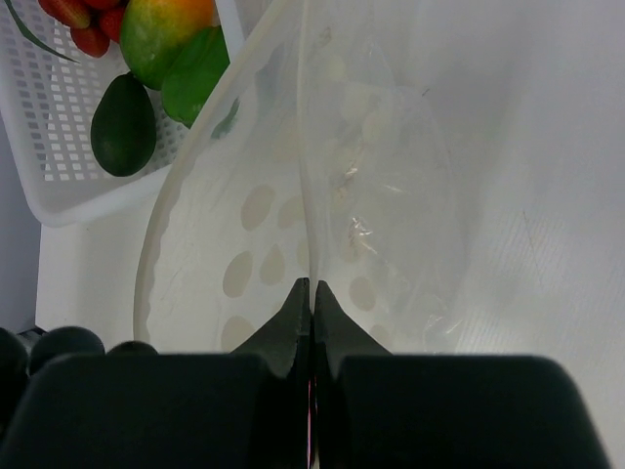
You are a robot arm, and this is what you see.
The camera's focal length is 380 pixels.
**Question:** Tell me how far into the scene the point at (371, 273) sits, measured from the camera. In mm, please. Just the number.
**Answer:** 321

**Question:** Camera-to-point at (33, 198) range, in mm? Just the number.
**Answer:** 349

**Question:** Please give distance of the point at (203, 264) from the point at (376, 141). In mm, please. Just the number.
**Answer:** 173

